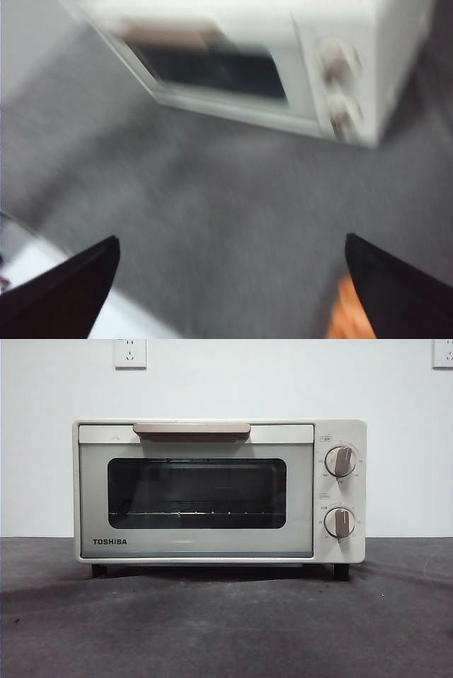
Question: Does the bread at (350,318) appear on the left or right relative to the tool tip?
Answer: From what I can see, right.

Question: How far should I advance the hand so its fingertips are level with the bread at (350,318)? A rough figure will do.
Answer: The bread at (350,318): 12 cm.

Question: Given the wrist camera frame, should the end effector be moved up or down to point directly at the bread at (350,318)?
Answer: Direction: down.

